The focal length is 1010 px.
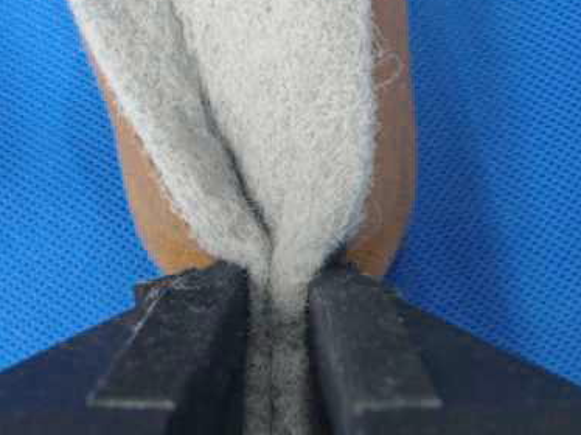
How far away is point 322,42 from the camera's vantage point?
0.151m

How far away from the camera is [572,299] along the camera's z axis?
0.178 m

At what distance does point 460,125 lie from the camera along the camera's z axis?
0.183 meters

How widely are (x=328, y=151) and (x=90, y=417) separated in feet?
0.248

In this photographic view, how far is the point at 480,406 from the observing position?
0.084 meters

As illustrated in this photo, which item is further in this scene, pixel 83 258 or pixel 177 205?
pixel 83 258

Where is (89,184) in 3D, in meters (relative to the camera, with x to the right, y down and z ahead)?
(-0.036, -0.006, 0.182)

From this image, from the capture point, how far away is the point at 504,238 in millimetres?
180

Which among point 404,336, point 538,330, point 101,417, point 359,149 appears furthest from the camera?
point 538,330

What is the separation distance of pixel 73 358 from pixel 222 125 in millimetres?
65

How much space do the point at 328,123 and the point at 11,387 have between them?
74mm

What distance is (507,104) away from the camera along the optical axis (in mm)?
184

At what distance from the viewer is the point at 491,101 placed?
0.604 ft

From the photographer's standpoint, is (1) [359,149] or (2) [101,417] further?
(1) [359,149]

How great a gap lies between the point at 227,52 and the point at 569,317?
0.249 ft

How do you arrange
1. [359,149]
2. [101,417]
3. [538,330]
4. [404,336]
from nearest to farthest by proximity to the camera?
1. [101,417]
2. [404,336]
3. [359,149]
4. [538,330]

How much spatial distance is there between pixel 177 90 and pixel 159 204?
0.058ft

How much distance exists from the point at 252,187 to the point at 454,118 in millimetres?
48

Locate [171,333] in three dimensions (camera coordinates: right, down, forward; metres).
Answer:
(-0.013, 0.012, 0.108)

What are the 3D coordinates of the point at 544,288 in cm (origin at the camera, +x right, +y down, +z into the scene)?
(4.5, 1.3, 17.8)

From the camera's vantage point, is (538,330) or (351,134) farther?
(538,330)

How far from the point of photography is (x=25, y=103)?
185 mm

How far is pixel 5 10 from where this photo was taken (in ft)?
0.616
